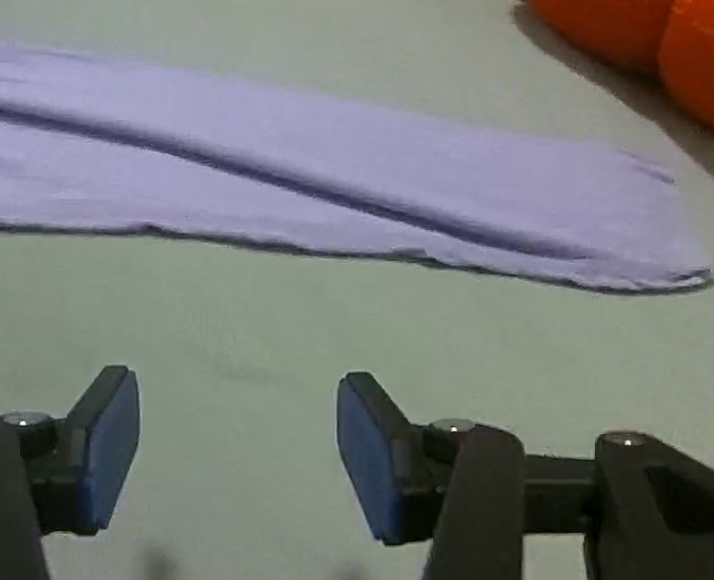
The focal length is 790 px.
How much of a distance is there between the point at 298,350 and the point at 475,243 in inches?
3.68

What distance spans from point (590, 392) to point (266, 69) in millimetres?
208

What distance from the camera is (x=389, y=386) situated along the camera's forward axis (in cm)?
25.0

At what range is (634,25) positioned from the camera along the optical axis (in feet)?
1.306

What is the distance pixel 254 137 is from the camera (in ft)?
1.010

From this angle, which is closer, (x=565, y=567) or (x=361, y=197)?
(x=565, y=567)

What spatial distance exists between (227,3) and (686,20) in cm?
24.7

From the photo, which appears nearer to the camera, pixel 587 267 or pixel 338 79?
pixel 587 267

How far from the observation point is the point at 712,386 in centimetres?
28.7

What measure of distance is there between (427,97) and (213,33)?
11.1cm

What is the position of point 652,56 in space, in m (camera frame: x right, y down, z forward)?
(0.169, -0.124, 0.407)

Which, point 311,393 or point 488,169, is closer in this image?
point 311,393

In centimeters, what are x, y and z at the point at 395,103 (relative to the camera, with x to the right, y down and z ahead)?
(1.9, -8.7, 36.5)

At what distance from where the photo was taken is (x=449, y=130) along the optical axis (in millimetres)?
354

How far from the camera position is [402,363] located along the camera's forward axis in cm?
25.9

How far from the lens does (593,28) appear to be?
0.419 m

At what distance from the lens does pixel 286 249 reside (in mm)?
281

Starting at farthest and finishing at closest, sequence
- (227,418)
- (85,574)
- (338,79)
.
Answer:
(338,79) → (227,418) → (85,574)

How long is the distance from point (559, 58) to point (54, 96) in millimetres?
290

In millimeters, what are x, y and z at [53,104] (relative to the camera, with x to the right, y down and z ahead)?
(-120, -73, 292)

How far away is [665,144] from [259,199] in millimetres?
239

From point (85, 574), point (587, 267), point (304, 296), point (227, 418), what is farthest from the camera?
point (587, 267)

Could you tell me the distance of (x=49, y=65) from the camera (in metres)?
0.315
